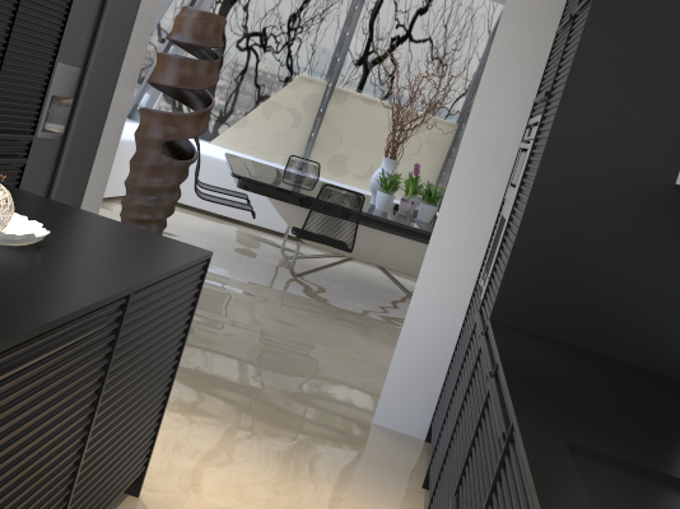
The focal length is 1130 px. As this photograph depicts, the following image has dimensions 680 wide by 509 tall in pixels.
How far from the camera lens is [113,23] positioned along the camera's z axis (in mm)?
6264

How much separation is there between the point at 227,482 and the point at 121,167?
22.8 feet

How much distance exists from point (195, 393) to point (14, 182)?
4.82 feet

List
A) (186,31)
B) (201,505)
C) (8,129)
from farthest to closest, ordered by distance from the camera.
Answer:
(186,31) → (8,129) → (201,505)

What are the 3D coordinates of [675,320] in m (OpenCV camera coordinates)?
(1.20, 0.23, 4.09)

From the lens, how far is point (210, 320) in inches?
270

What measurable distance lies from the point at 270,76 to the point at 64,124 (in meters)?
6.32

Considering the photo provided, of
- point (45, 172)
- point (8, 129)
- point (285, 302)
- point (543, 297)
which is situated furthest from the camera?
point (285, 302)

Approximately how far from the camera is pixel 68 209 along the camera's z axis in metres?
3.61

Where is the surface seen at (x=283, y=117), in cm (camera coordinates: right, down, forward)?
(-62, -150, 1231)

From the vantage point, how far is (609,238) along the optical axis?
409 centimetres

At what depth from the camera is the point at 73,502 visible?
2862 millimetres

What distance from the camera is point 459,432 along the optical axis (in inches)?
160

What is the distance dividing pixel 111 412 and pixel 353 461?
7.01 ft

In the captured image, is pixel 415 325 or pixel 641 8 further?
pixel 415 325

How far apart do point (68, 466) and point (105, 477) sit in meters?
0.51

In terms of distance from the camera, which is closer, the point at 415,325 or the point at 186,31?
the point at 415,325

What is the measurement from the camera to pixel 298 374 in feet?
20.3

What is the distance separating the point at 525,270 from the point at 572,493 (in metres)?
2.05

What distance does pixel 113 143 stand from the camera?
276 inches

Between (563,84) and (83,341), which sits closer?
(83,341)

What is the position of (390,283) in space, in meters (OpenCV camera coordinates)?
(0.49, 0.28, 11.23)

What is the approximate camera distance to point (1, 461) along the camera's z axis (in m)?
2.15
